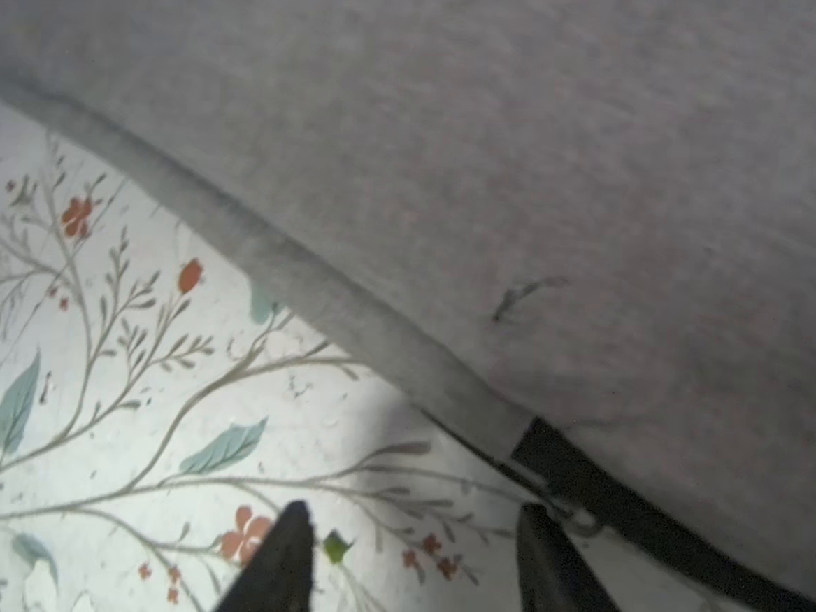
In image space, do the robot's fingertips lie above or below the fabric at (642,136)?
below
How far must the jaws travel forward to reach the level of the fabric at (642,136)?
1.4 centimeters
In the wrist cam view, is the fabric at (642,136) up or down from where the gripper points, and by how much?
up 7.2 centimeters
